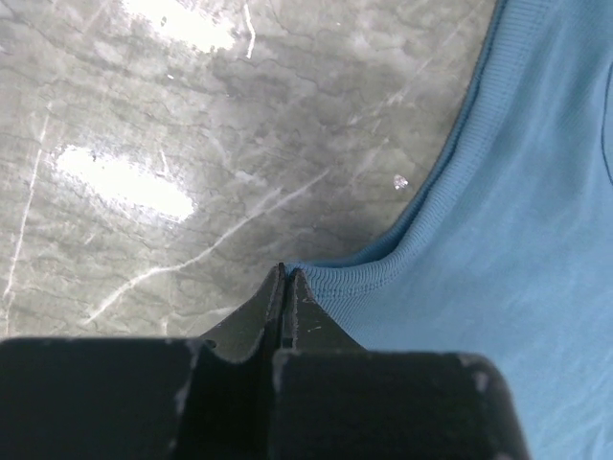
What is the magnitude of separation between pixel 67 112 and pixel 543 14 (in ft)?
0.62

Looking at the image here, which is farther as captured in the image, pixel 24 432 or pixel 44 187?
pixel 44 187

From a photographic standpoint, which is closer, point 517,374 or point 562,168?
point 562,168

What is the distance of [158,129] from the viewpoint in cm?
14.7

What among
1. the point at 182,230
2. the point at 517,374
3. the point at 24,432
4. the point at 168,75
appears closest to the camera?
the point at 24,432

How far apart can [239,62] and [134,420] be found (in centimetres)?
13.8

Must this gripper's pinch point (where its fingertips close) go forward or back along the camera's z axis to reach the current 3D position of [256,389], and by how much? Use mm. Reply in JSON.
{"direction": "back", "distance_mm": 98}

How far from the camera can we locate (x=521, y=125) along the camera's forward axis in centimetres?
16.1

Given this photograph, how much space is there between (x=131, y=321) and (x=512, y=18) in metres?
0.21

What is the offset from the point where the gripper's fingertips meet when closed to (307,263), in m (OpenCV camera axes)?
(0.007, -0.003, 0.027)

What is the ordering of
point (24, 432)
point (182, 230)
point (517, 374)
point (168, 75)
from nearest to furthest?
point (24, 432) < point (168, 75) < point (182, 230) < point (517, 374)

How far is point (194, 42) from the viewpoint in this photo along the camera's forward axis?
13.7cm

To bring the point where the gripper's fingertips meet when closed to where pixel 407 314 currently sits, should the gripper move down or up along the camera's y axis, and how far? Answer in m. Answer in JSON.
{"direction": "down", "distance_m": 0.024}

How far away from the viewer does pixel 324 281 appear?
16.7cm

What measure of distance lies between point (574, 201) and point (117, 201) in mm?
208

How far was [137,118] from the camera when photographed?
0.473 feet

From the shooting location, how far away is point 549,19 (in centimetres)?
14.7

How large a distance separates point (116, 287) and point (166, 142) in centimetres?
7.1

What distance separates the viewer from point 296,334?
8.2 cm

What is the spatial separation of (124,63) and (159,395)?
0.14 meters

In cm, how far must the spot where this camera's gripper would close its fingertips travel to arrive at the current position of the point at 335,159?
5.4

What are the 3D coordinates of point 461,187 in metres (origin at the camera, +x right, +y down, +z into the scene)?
(0.070, -0.020, 0.168)

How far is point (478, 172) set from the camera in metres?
0.17

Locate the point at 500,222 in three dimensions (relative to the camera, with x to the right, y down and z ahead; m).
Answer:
(0.093, -0.005, 0.177)

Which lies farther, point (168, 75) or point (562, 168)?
point (562, 168)

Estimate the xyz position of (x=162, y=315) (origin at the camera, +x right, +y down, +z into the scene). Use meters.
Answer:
(-0.068, 0.040, 0.178)

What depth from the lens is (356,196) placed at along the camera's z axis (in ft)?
0.56
